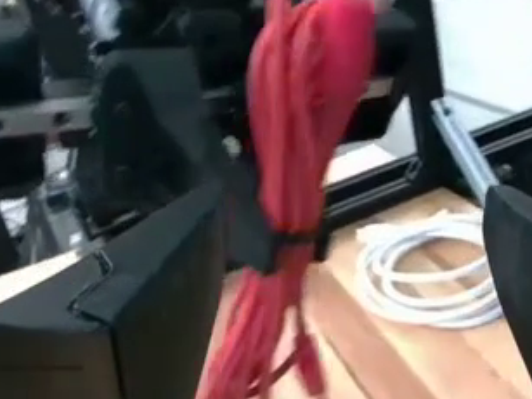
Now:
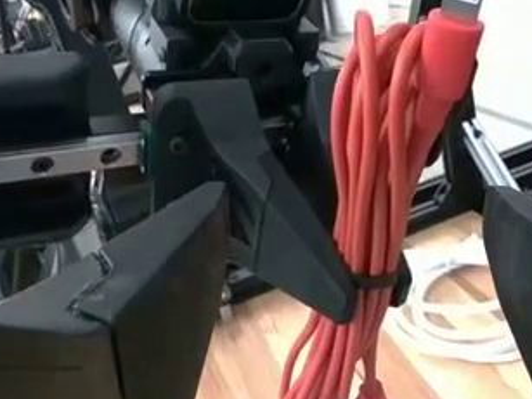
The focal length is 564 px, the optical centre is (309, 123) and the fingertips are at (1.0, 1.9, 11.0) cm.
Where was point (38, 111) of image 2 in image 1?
out of view
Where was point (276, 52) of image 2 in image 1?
[222, 24]
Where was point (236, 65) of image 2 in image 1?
[184, 35]
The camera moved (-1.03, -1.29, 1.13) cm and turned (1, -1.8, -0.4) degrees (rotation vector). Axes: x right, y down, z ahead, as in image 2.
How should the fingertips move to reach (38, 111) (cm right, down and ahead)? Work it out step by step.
In image 1: out of view, so can't triangulate
Depth ≈ 15.6 cm
Right of the camera = (x - centre x) × depth / focal length = (38 - 309) × 15.6 / 564 = -7.5 cm
Down from the camera = (y - centre y) × depth / focal length = (111 - 123) × 15.6 / 564 = -0.3 cm
Offset = (right, down, depth) - fingertips = (-7.5, -0.3, 15.6) - (1.0, 1.9, 11.0) = (-8.5, -2.2, 4.6) cm
Between the fingers? no
